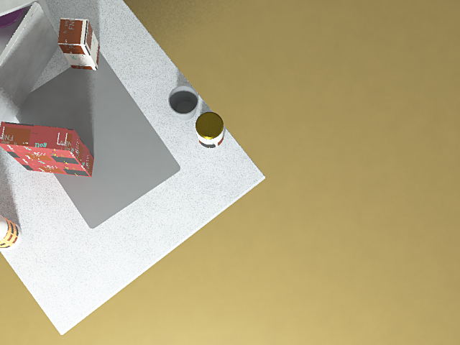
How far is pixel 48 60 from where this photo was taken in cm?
239.8

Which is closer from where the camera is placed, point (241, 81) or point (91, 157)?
point (91, 157)

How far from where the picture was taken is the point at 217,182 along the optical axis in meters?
2.338

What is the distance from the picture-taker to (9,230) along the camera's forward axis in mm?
2184

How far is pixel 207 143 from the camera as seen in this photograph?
2302mm

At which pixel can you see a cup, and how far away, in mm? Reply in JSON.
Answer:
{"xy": [183, 101], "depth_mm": 2381}

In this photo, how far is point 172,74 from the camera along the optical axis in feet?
7.881

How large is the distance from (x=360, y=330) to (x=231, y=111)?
0.893m

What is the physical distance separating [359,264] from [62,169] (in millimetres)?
1194

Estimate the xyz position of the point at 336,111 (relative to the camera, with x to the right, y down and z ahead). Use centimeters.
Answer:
(38.2, -21.9, 312.3)

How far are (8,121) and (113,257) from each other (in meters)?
0.470

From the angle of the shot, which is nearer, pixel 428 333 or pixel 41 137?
pixel 41 137

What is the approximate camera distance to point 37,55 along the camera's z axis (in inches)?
90.80

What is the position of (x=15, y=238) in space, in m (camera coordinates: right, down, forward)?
(-0.558, 0.173, 2.253)

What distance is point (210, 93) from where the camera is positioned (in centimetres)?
314.0

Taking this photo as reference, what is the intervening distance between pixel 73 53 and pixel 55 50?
15.3cm

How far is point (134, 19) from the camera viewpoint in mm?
2436

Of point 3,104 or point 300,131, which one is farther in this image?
point 300,131
